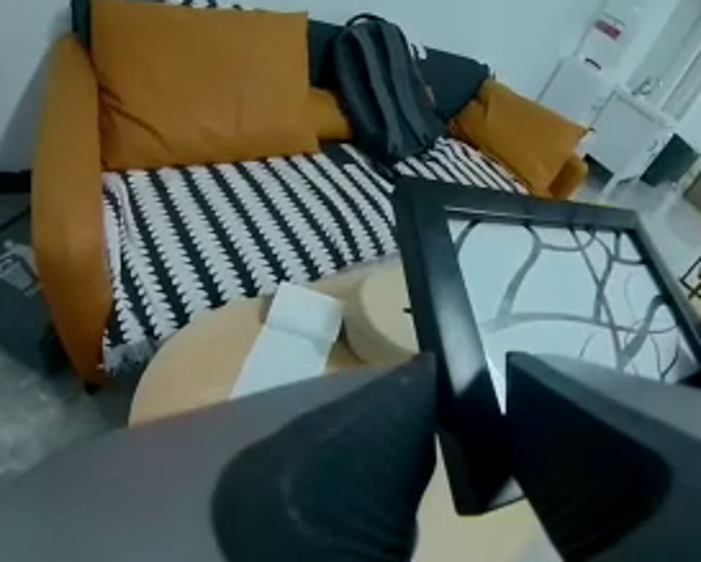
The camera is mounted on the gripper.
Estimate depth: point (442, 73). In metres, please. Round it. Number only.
1.34
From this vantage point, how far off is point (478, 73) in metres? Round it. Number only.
1.43
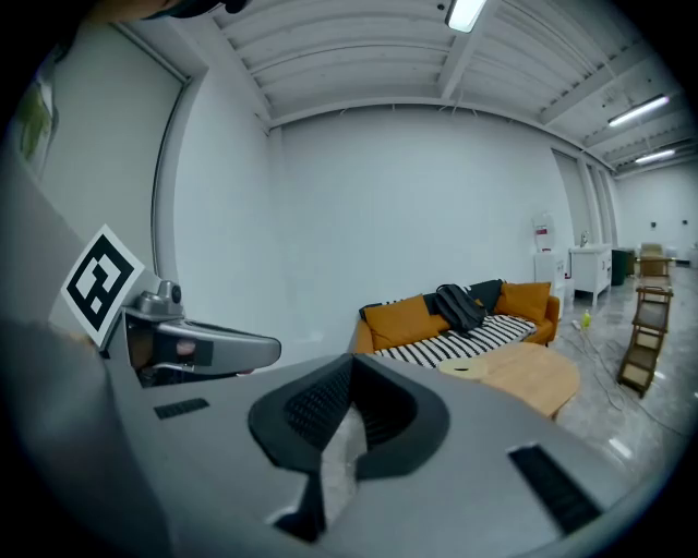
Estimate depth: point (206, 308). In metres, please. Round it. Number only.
0.70
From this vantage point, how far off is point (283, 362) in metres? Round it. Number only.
1.26
